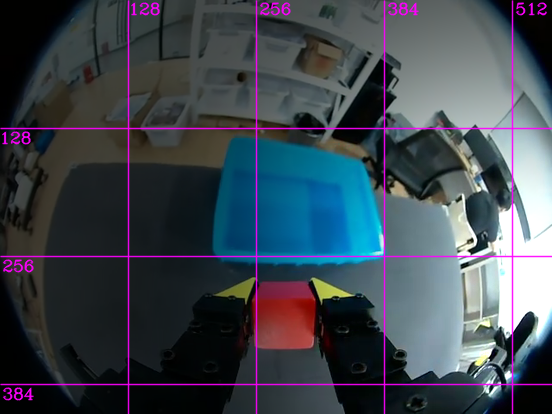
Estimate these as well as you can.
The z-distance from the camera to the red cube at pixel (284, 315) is 93 millimeters.
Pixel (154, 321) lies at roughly 165 millimeters from the camera.
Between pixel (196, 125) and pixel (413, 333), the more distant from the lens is pixel (196, 125).
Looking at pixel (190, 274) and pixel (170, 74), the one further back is pixel (170, 74).
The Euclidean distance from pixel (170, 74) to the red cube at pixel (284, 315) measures 2564 millimeters.
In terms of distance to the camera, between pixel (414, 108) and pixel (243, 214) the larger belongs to pixel (414, 108).
